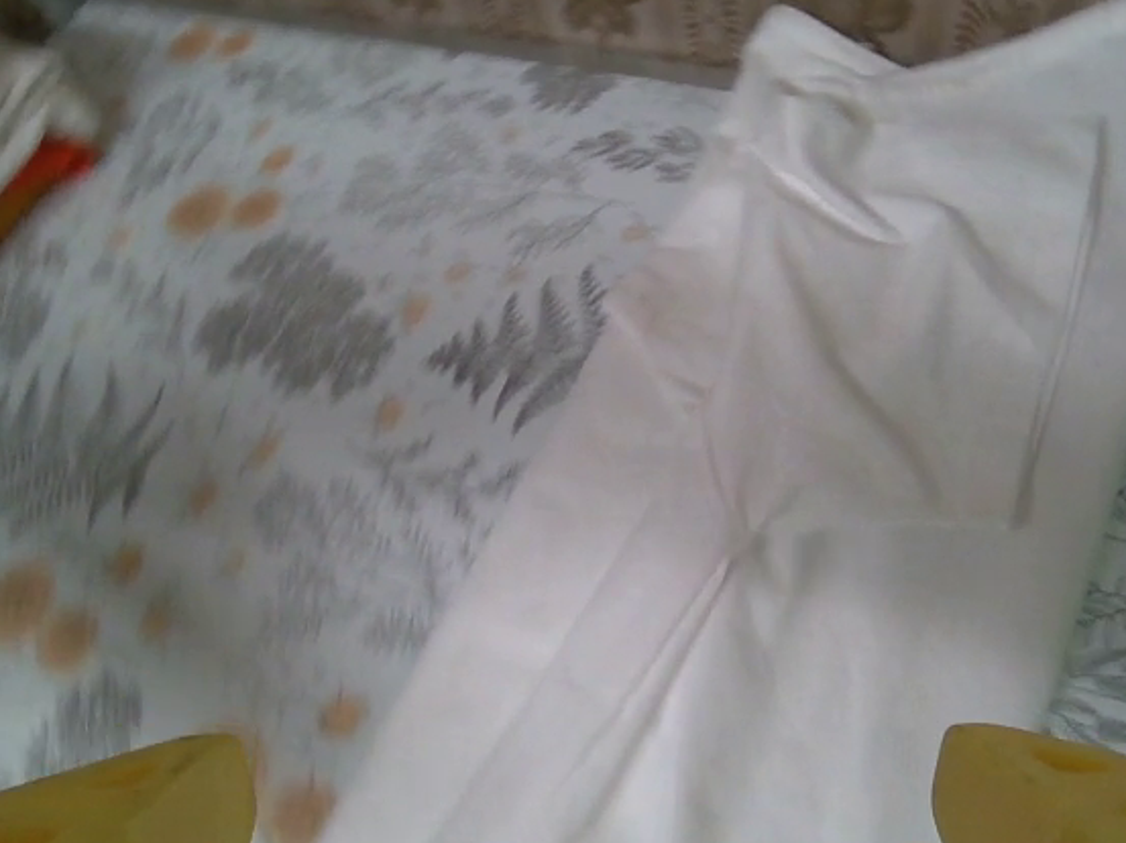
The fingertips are 18.3 centimetres off the bed.
